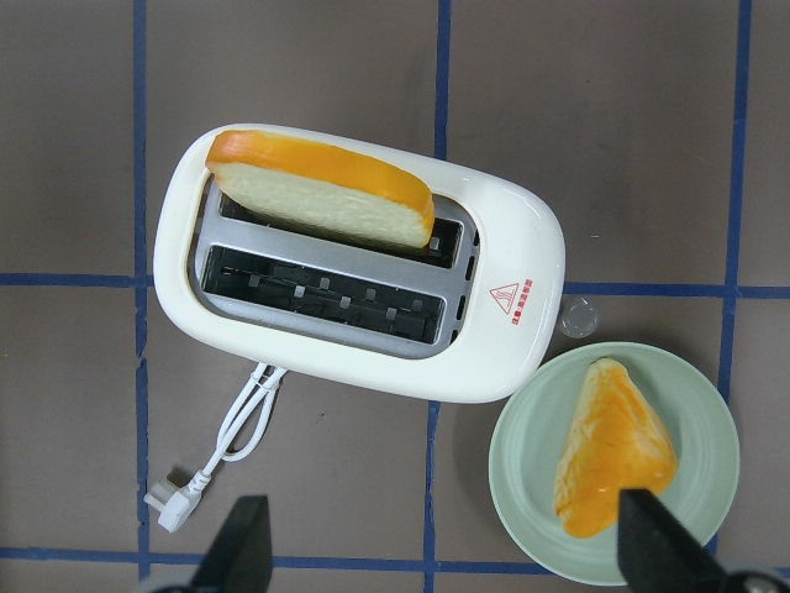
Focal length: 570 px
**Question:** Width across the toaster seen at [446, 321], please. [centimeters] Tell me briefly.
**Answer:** The real width of the toaster seen at [446, 321] is roughly 12.8 cm.

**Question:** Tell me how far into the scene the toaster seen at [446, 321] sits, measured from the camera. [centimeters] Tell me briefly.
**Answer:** The distance from the camera to the toaster seen at [446, 321] is 30.6 cm.

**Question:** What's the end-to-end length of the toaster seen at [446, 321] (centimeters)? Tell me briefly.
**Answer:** The estimated length of the toaster seen at [446, 321] is 21.8 cm.

